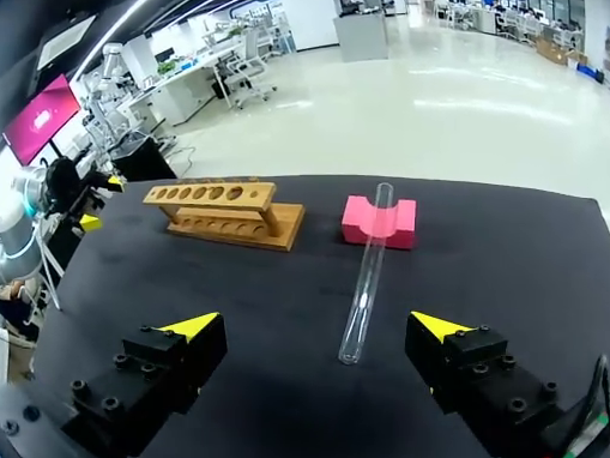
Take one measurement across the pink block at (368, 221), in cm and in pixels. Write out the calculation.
Actual span ≈ 7.6 cm
Opposite edges: (343, 219), (413, 225)
Span in pixels = sqrt((413 - 343)^2 + (225 - 219)^2) = 70 px
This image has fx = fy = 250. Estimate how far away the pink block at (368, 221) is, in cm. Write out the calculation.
Distance from the camera = focal length * actual span / span in pixels = 250 * 7.6 / 70 = 27.1 cm
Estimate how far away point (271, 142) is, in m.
2.101
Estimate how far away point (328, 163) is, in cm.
173.9
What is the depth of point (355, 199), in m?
0.288
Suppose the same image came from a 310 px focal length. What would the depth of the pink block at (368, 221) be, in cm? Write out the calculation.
Distance from the camera = focal length * actual span / span in pixels = 310 * 7.6 / 70 = 33.7 cm
